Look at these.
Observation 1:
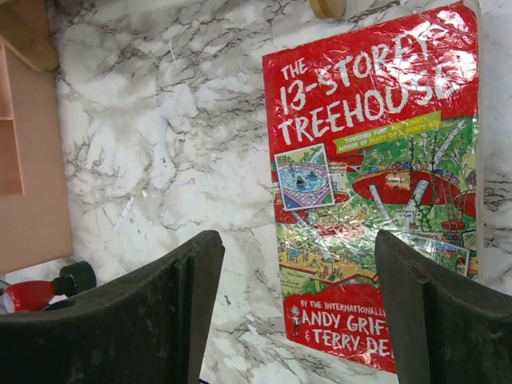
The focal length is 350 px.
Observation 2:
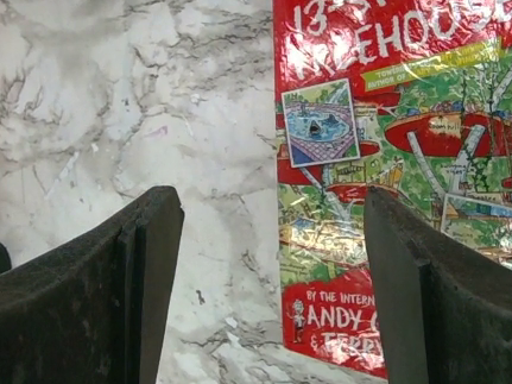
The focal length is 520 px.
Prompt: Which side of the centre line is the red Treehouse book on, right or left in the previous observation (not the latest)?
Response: right

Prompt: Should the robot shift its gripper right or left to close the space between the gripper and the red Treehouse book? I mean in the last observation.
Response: right

